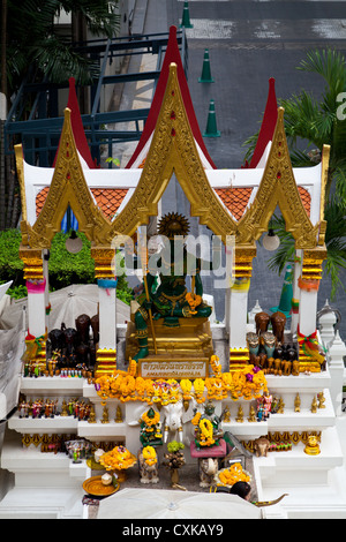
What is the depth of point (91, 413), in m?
15.406
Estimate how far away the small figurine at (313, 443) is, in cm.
1568.8
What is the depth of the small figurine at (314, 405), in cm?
1582.0
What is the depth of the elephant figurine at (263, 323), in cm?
1632.8
